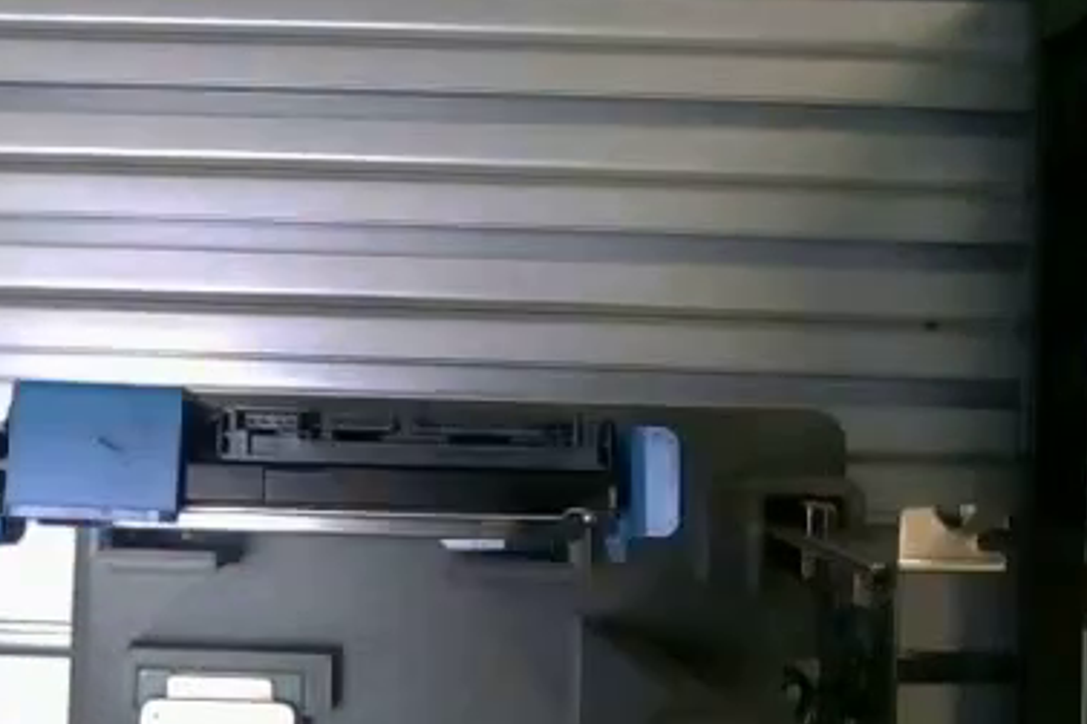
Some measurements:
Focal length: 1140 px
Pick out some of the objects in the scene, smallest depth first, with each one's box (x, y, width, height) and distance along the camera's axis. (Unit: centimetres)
metal bracket: [897, 505, 112, 69], 19.8 cm
black cable: [781, 666, 38, 58], 28.1 cm

